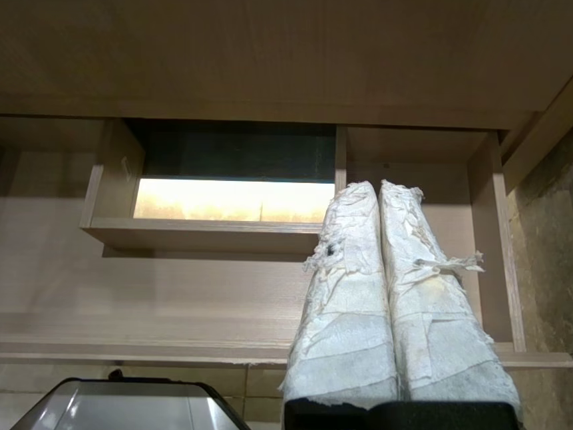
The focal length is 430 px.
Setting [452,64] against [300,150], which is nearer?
[452,64]

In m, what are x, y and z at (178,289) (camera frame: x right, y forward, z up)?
(-0.185, 0.770, -0.129)

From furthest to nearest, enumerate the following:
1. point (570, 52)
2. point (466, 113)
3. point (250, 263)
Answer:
1. point (250, 263)
2. point (466, 113)
3. point (570, 52)

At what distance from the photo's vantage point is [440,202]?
2.600 feet

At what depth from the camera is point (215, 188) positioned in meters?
0.87

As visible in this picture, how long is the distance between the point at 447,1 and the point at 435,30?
40mm

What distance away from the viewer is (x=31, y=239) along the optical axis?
827 millimetres

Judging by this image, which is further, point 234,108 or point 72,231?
point 72,231

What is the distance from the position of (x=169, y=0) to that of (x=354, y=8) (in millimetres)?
196

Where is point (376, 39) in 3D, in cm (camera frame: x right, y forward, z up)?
(10.5, 49.5, 20.5)

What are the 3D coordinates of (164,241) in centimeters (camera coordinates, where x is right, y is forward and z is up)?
(-20.0, 74.2, -4.5)

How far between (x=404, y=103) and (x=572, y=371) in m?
0.50

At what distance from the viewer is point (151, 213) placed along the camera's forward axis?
0.85 metres

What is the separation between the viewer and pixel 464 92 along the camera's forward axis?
56.8cm

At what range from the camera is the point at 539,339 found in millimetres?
730

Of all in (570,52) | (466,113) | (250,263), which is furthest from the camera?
(250,263)

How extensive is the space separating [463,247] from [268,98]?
438 millimetres

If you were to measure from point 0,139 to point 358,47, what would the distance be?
708mm

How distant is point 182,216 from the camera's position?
2.775ft

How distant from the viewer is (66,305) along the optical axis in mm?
778

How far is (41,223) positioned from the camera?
837 mm

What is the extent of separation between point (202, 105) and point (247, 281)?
0.30 metres

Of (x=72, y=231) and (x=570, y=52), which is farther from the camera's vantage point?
(x=72, y=231)
